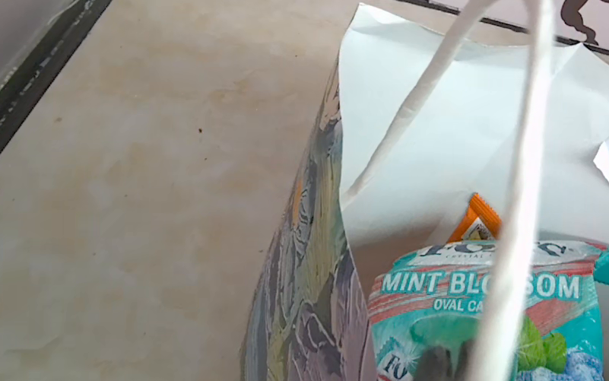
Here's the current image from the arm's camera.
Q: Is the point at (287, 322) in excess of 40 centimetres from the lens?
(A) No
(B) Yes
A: (A) No
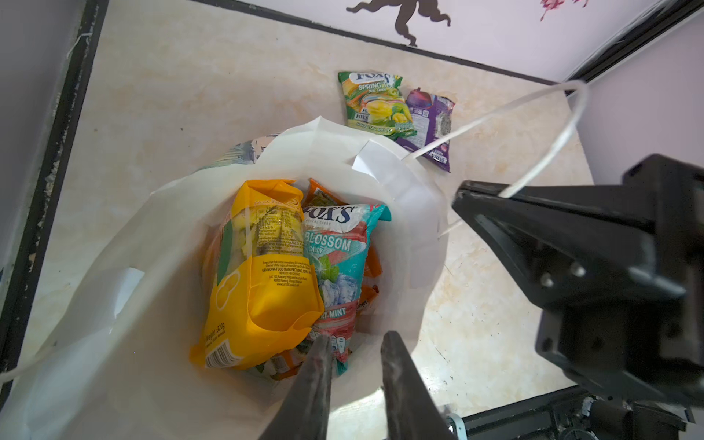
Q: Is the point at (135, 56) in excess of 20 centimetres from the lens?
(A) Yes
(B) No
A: (A) Yes
